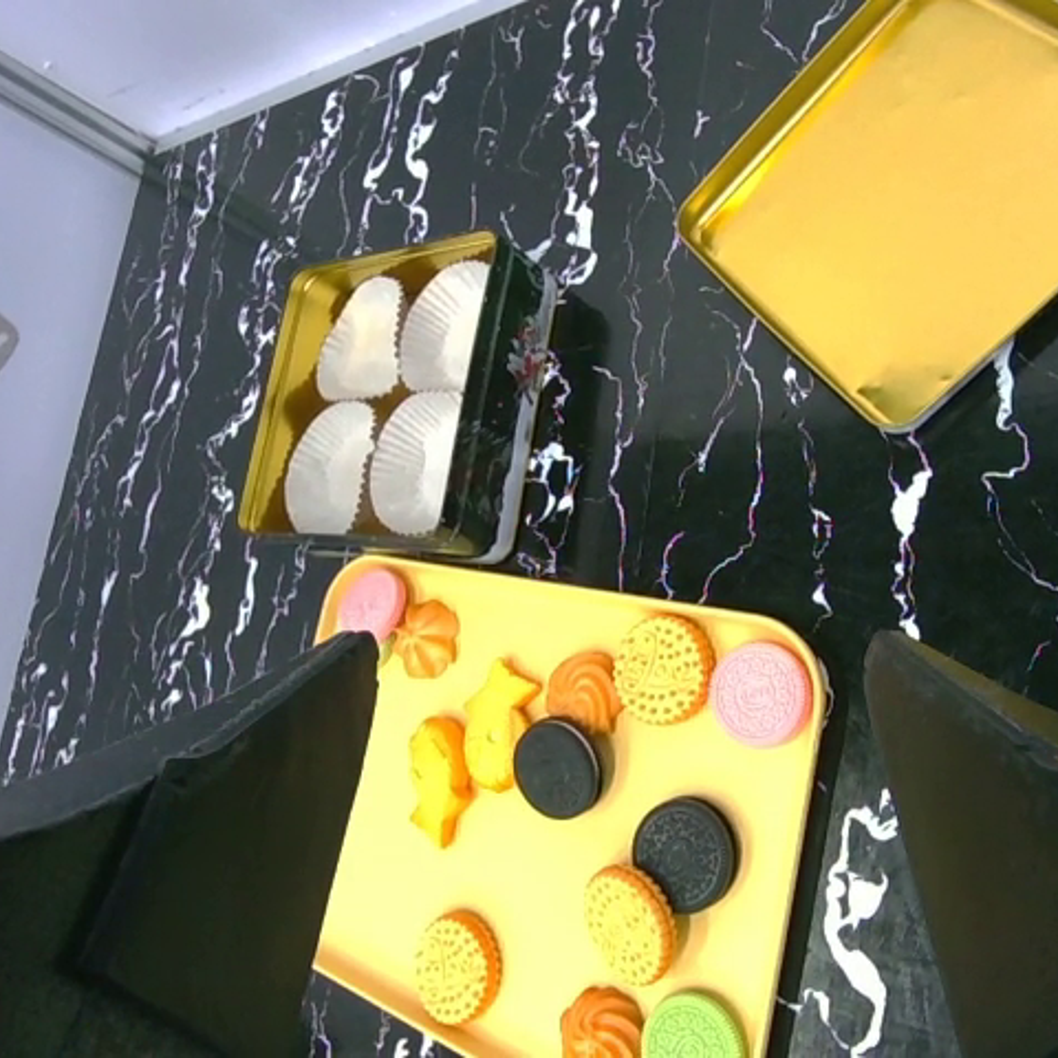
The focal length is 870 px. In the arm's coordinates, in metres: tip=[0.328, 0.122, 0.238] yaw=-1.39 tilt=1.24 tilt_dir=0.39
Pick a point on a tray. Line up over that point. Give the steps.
Tray: at (534, 893)
Going straight down, the gripper lands at: (928, 741)
Offset right in the image ≈ -0.186 m
Offset up in the image ≈ -0.061 m
Image right, in the arm's axes = (cos(yaw), sin(yaw)) = (cos(-1.39), sin(-1.39)) = (0.180, -0.984)
Image up, in the arm's axes = (-sin(yaw), cos(yaw)) = (0.984, 0.180)
Move = offset right × image right + offset up × image up = -0.186 × (0.180, -0.984) + (-0.061) × (0.984, 0.180) = (-0.094, 0.172) m
New position = tip + move = (0.328, 0.122) + (-0.094, 0.172) = (0.234, 0.294) m
Distance to move = √((-0.094)² + 0.172²) = 0.196 m
Already lined up (within 0.02 m)? 0.196 ≥ 0.02, so no
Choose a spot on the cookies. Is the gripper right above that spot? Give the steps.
Cookies: at (664, 668)
Going straight down, the gripper lands at: (928, 741)
Offset right in the image ≈ -0.105 m
Offset up in the image ≈ 0.036 m
Image right, in the arm's axes = (cos(yaw), sin(yaw)) = (cos(-1.39), sin(-1.39)) = (0.180, -0.984)
Image up, in the arm's axes = (-sin(yaw), cos(yaw)) = (0.984, 0.180)
Move = offset right × image right + offset up × image up = -0.105 × (0.180, -0.984) + 0.036 × (0.984, 0.180) = (0.017, 0.110) m
New position = tip + move = (0.328, 0.122) + (0.017, 0.110) = (0.345, 0.232) m
Distance to move = √(0.017² + 0.110²) = 0.111 m
Lined up (within 0.02 m)? 0.111 ≥ 0.02, so no
